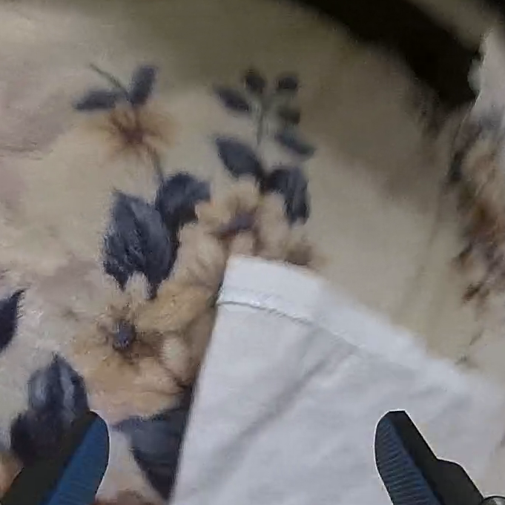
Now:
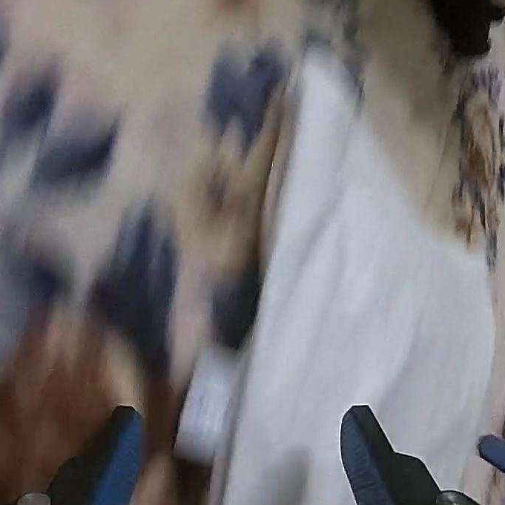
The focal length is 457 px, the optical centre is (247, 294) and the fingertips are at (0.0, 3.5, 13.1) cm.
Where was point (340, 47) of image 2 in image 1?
[270, 154]
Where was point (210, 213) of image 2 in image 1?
[120, 362]
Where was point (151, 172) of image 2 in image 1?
[57, 332]
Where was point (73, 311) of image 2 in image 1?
out of view
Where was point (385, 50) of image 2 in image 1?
[339, 133]
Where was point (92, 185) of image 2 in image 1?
[2, 351]
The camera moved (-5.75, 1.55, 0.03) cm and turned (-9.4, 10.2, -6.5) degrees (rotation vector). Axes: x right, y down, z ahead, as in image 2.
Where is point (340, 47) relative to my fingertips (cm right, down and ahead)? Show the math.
Match in image 1: (270, 154)
Lens distortion: large, but it has little effect on this depth
Corrected for the turn = (270, 154) rotated by (9.4, -10.2, 6.5) degrees = (208, 65)
Shift in x = 208 - 340 = -132 px
Pixels from centre = 208 - 247 = -39 px
Depth = (focal length × move right - pixels from centre × move ahead) / shift = (457 × (-5.75) - (-39) × 0.03) / (-132) = (-2627.75 - (-1.17)) / (-132) = -2626.58 / (-132) = 19.9 cm
Right of the camera ≈ 4.6 cm
Down from the camera ≈ -12.2 cm
From the fingertips = (right, down, depth) - fingertips = (4.6, -12.2, 19.9) - (0.0, 3.5, 13.1) = (4.6, -15.7, 6.8) cm
Between the fingers? no
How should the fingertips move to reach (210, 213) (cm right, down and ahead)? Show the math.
Match in image 1: (120, 362)
Lens distortion: small
Corrected for the turn = (120, 362) rotated by (9.4, -10.2, 6.5) degrees = (25, 268)
Shift in x = 25 - 210 = -185 px
Pixels from centre = 25 - 247 = -222 px
Depth = (focal length × move right - pixels from centre × move ahead) / shift = (457 × (-5.75) - (-222) × 0.03) / (-185) = (-2627.75 - (-6.66)) / (-185) = -2621.09 / (-185) = 14.2 cm
Right of the camera = (x - centre x) × depth / focal length = (210 - 247) × 14.2 / 457 = -1.1 cm
Down from the camera = (y - centre y) × depth / focal length = (213 - 294) × 14.2 / 457 = -2.5 cm
From the fingertips = (right, down, depth) - fingertips = (-1.1, -2.5, 14.2) - (0.0, 3.5, 13.1) = (-1.1, -6.0, 1.1) cm
Between the fingers? no
